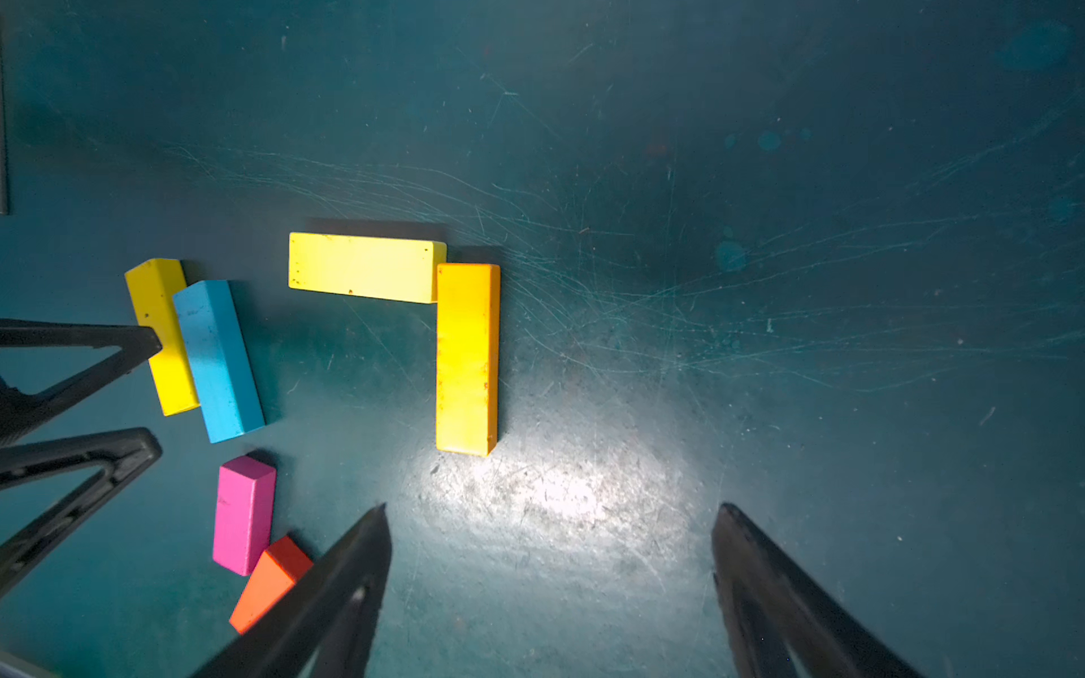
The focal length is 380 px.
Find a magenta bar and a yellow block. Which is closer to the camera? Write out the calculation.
Magenta bar: at (246, 478), depth ≈ 22.9 cm
Yellow block: at (469, 283), depth ≈ 18.4 cm
Compare the depths: 18.4 < 22.9
Closer to the camera: yellow block
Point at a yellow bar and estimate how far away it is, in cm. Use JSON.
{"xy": [341, 264], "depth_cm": 20.1}
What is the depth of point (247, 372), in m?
0.238
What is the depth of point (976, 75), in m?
0.138
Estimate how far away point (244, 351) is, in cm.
24.0
